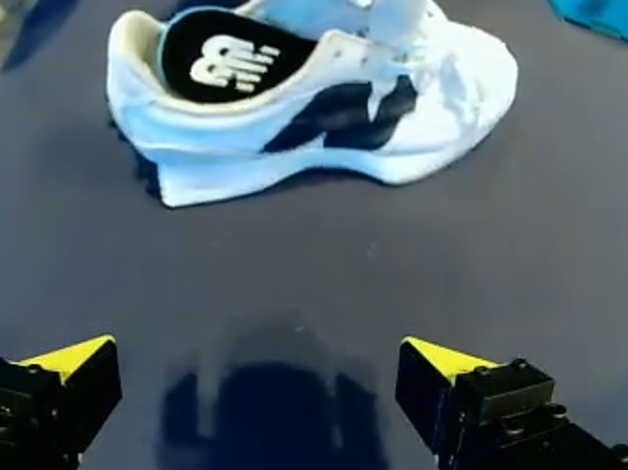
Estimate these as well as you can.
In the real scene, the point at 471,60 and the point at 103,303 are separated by 0.288 m, point to point.
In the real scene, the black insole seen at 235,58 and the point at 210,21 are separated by 0.026 m, point to point.
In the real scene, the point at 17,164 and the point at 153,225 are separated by 0.145 m, point to point.
